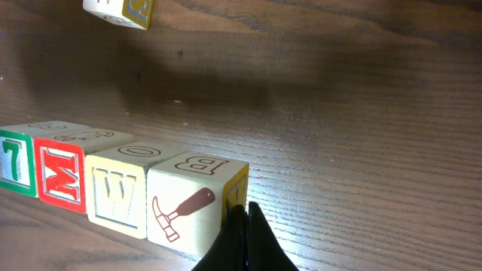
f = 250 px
(1) Determine the left-right offset of the white block located at <184, 211> from the fingertips. Round it.
Solution: 2 cm to the left.
(2) At what distance from the camera does the yellow-orange block located at <117, 192> appear? Round it.
Solution: 9 cm.
(3) Am I supposed to move up or down in my camera frame to point at the yellow-orange block located at <117, 192>?
Solution: Up.
(4) hmm, the yellow-orange block located at <117, 192>... left of my hand or right?
Solution: Left.
(5) Camera distance of the white block located at <184, 211>? Round it.
Solution: 9 cm.
(6) Looking through the gripper camera, what's the vertical distance between the gripper's aim line and the white block located at <184, 211>? Round it.
Solution: 1 cm up.
